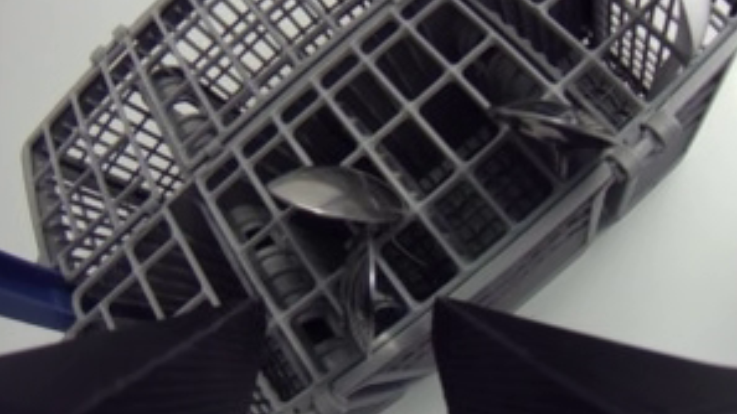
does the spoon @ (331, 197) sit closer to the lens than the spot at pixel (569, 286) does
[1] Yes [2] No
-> [1]
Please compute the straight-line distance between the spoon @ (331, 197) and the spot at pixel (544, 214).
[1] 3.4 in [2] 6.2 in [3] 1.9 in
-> [3]
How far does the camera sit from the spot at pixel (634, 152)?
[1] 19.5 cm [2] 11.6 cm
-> [2]
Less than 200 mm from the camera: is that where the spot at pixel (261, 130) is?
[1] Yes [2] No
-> [1]
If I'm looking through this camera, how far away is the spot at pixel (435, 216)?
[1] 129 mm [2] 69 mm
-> [1]
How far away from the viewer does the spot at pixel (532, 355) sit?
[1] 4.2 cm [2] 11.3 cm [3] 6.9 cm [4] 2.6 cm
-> [3]
